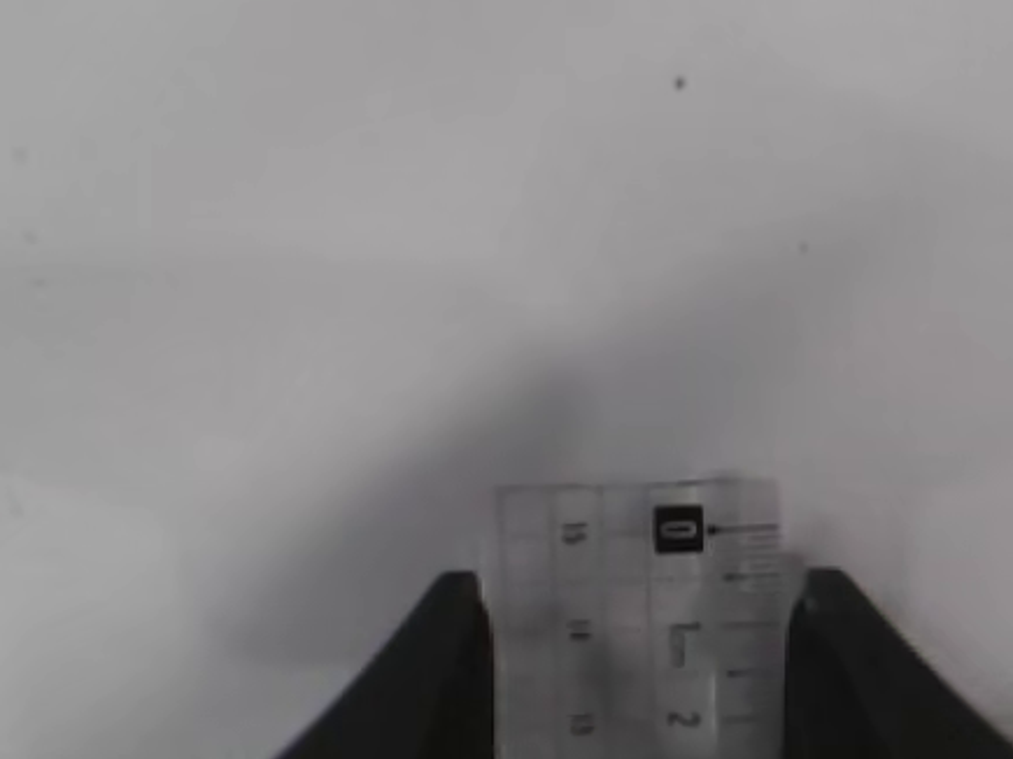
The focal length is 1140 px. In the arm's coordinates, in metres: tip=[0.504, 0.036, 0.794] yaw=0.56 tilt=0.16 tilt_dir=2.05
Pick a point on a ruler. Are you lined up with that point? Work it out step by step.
Ruler: pixel (643, 713)
Spot straight below the gripper: (634, 599)
Error right in the image ≈ 0.001 m
Error up in the image ≈ -0.012 m
Image right, in the arm's axes = (cos(yaw), sin(yaw)) = (cos(0.56), sin(0.56)) = (0.847, 0.531)
Image up, in the arm's axes = (-sin(yaw), cos(yaw)) = (-0.531, 0.847)
Move = error right · image right + error up · image up = 0.001 · (0.847, 0.531) + (-0.012) · (-0.531, 0.847) = (0.007, -0.010) m
Goal = tip + move = (0.504, 0.036) + (0.007, -0.010) = (0.511, 0.026) m
Length of the move = √(0.007² + (-0.010)²) = 0.012 m
Lined up (within 0.02 m)? 0.012 < 0.02, so yes
